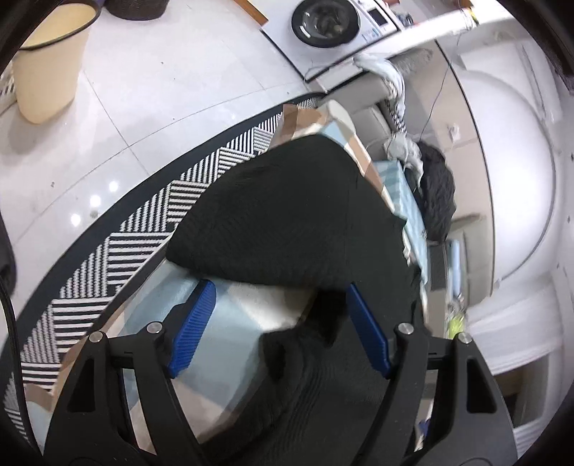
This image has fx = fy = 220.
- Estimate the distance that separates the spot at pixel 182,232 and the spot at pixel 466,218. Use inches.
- approx. 147.2 in
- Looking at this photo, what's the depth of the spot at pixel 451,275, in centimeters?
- approx. 232.8 cm
